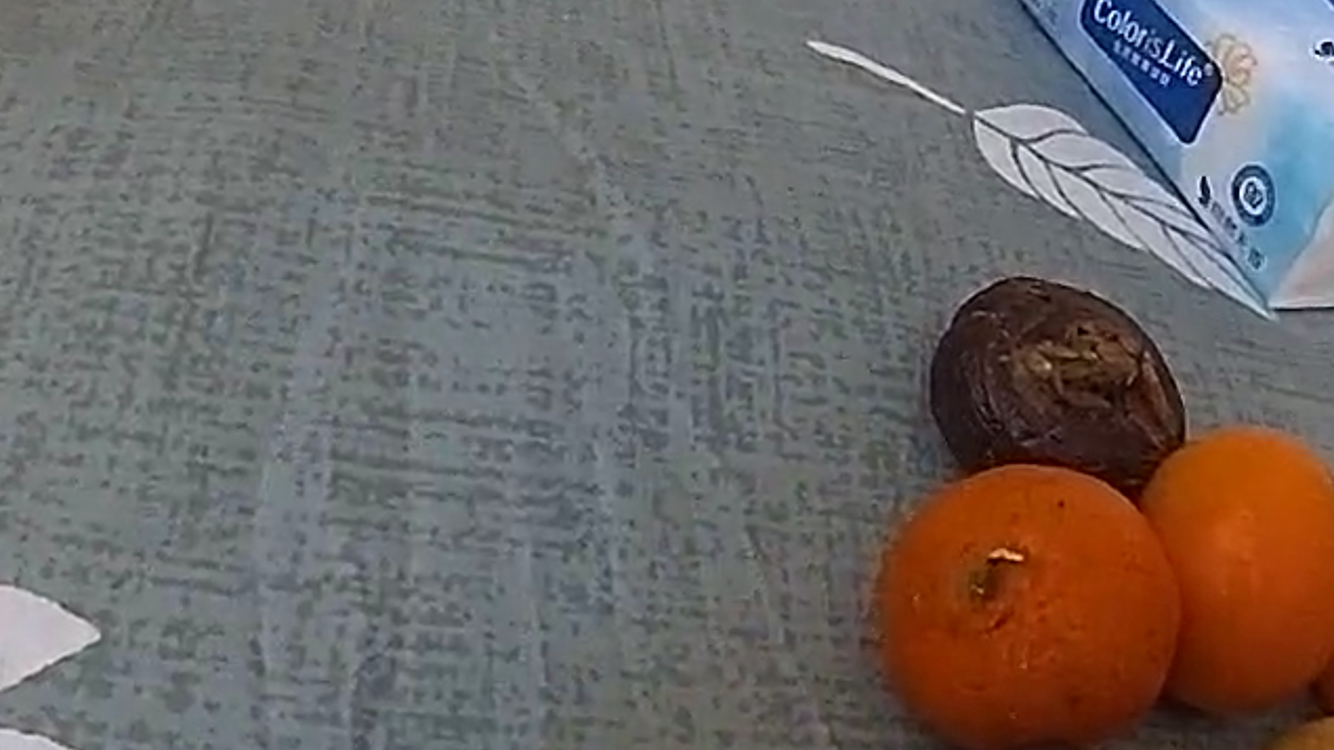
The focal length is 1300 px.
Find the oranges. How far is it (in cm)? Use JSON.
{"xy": [1030, 606], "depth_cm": 15.5}
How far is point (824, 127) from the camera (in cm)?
24.4
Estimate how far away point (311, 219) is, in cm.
18.7
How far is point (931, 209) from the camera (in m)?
0.239
